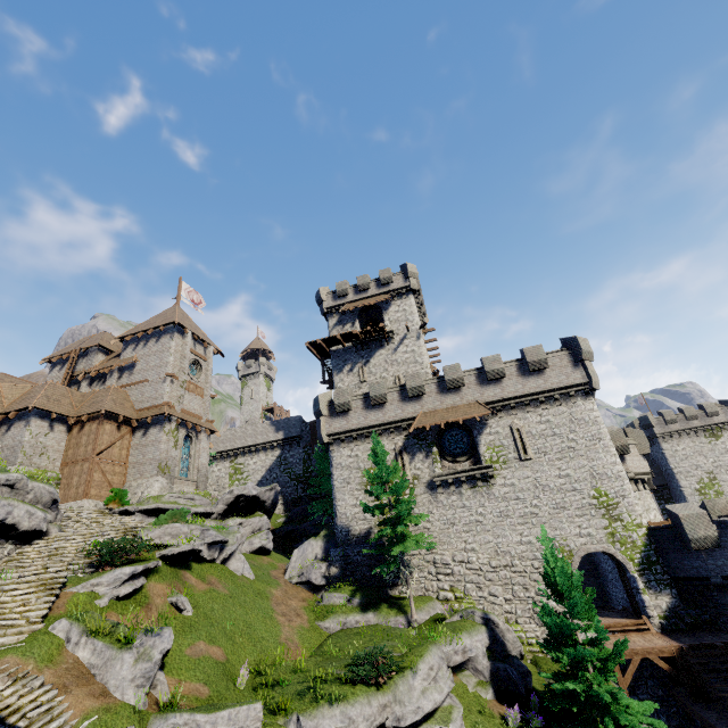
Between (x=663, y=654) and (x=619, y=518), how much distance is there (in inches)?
263

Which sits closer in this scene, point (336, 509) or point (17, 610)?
point (17, 610)

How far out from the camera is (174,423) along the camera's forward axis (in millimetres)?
31078

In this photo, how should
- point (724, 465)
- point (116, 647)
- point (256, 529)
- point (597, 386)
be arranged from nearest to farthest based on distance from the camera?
point (116, 647) → point (597, 386) → point (256, 529) → point (724, 465)

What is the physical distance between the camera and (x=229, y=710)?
35.8 feet

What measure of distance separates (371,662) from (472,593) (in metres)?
10.2

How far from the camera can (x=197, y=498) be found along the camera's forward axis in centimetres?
2897

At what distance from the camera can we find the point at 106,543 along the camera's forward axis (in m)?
15.1

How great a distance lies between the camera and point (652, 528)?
21500 millimetres

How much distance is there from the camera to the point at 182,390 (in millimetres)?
32750

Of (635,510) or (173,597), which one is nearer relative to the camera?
(173,597)

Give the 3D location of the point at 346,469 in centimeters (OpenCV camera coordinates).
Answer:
(-135, 808, 2794)

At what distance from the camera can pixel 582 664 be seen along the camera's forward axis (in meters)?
14.5

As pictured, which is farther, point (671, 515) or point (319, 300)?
point (319, 300)

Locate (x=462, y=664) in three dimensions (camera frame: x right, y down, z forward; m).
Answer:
(4.52, 13.81, 16.70)

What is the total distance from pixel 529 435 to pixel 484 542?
7.80 m

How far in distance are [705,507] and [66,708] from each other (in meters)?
33.7

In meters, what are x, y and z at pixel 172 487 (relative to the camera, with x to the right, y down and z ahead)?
(-15.29, 9.85, 29.05)

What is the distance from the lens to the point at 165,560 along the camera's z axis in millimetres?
17781

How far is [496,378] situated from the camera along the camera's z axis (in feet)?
88.4

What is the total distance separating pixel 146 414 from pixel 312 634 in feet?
71.6

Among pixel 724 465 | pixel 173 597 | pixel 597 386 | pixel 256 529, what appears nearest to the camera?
pixel 173 597

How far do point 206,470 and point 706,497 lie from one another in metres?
60.5
